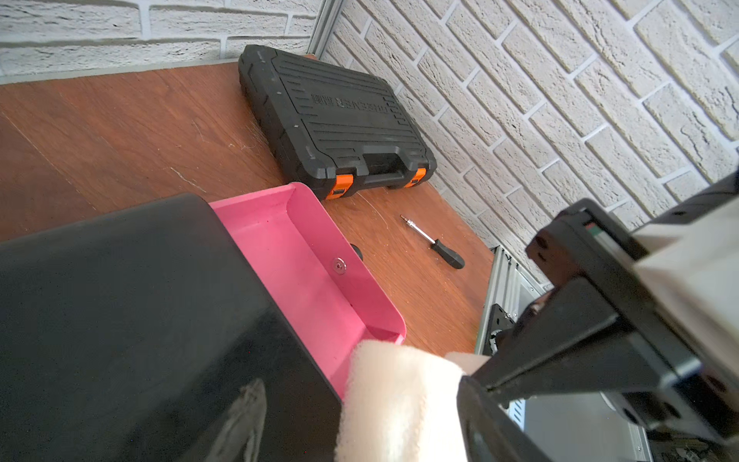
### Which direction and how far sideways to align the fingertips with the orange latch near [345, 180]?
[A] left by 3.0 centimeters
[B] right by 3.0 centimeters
[A] left by 3.0 centimeters

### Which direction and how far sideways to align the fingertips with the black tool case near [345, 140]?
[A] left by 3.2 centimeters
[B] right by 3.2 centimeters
[A] left by 3.2 centimeters

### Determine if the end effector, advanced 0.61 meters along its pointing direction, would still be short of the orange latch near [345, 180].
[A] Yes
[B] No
[B] No

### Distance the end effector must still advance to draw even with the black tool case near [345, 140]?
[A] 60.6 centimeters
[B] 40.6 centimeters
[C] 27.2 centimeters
[B] 40.6 centimeters

